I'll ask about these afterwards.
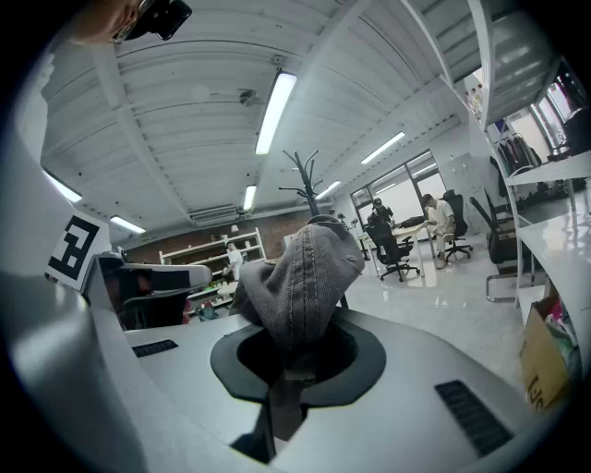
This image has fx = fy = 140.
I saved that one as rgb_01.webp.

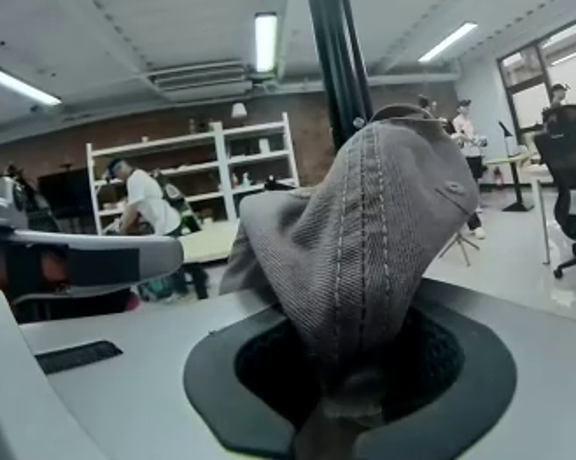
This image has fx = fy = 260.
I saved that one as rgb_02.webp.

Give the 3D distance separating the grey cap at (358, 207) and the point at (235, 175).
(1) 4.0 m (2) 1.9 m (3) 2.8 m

(1)

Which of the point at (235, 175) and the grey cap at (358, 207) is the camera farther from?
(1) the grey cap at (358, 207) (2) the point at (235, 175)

(2)

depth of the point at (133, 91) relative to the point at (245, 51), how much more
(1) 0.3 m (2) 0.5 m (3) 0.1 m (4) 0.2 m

(2)

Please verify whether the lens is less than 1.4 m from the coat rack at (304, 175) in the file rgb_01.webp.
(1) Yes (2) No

(1)

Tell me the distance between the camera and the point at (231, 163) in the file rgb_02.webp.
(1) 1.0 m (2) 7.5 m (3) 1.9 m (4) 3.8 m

(4)

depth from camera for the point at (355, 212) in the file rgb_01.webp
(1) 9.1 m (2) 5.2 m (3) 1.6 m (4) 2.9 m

(2)

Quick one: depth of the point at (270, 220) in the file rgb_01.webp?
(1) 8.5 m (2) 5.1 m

(2)

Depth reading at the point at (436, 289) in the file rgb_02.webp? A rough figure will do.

0.1 m

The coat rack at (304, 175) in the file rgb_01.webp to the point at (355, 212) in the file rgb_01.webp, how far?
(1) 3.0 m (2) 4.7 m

(2)

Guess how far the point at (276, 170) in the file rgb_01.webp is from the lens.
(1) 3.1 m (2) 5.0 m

(1)

